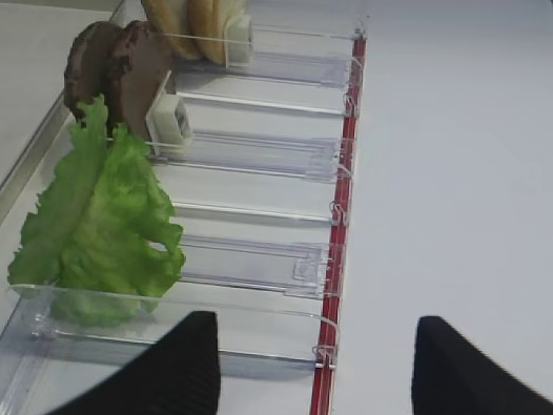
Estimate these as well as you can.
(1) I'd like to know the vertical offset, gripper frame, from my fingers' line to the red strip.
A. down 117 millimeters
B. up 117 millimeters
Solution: A
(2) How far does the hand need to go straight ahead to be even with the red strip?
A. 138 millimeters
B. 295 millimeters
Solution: A
